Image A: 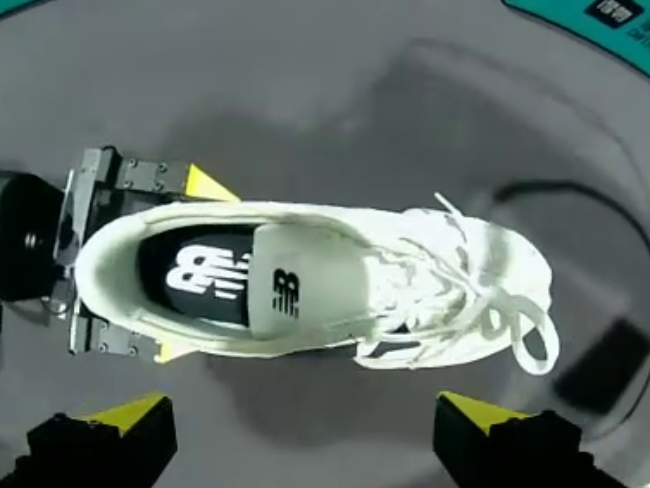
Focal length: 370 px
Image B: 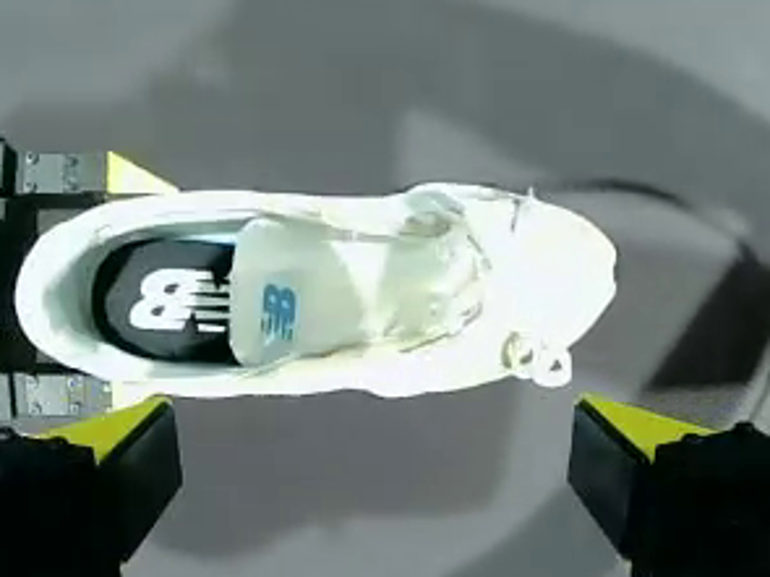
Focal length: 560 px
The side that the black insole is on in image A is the left.
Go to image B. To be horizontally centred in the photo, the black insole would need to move right.
